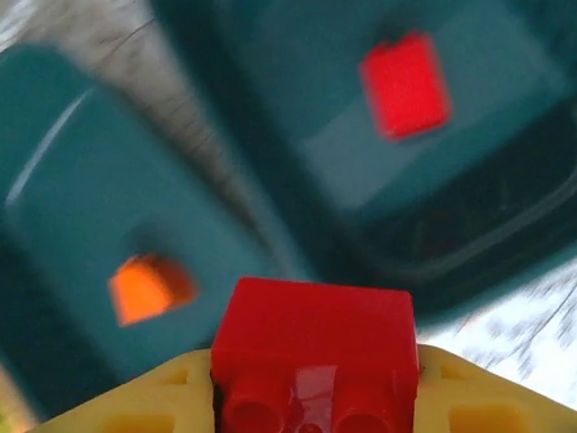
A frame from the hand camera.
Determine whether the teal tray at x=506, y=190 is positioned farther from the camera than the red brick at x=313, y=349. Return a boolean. true
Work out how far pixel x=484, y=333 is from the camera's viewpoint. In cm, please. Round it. 26 cm
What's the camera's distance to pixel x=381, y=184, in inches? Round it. 11 in
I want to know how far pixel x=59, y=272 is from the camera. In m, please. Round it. 0.35 m
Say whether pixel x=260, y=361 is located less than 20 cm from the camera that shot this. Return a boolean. true
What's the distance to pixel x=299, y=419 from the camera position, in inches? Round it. 3 in
